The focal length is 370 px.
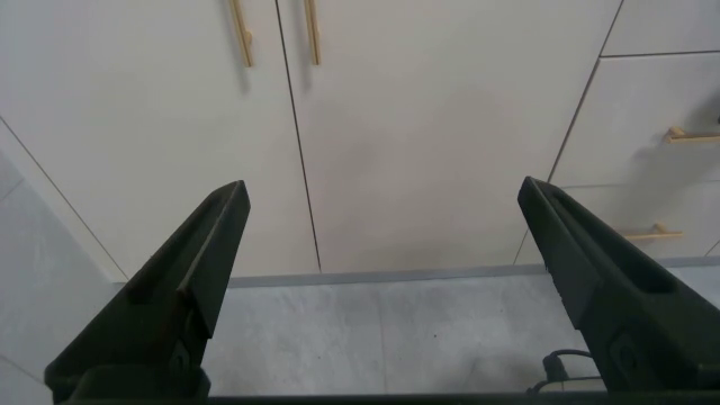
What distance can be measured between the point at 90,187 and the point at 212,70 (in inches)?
11.86

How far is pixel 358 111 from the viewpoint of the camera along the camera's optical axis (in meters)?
0.500

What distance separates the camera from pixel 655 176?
2.003 ft

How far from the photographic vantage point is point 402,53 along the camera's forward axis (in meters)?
0.448

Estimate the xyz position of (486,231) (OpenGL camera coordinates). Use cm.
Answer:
(24.0, -4.5, -68.3)

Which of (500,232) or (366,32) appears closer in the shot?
(366,32)

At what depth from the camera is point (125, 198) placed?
23.10 inches

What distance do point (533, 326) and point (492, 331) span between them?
0.091 meters

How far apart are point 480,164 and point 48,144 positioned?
0.636 metres

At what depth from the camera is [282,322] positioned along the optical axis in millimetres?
788

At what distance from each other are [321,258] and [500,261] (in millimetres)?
367

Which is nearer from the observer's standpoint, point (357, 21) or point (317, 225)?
point (357, 21)

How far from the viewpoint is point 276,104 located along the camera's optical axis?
0.486m

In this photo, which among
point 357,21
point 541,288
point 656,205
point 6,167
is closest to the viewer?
point 357,21

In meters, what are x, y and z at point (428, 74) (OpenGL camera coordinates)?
(0.090, 0.170, -0.469)

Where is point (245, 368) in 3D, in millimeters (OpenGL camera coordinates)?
(-222, -319, -715)

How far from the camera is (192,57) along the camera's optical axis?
17.24 inches

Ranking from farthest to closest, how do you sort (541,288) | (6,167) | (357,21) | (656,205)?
1. (541,288)
2. (656,205)
3. (6,167)
4. (357,21)

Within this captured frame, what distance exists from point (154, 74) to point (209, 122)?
3.33 inches

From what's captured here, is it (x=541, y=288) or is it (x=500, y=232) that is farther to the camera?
(x=541, y=288)

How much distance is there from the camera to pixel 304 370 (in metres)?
0.711

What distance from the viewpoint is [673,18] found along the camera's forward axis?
43.6 centimetres

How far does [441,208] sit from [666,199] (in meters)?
0.417
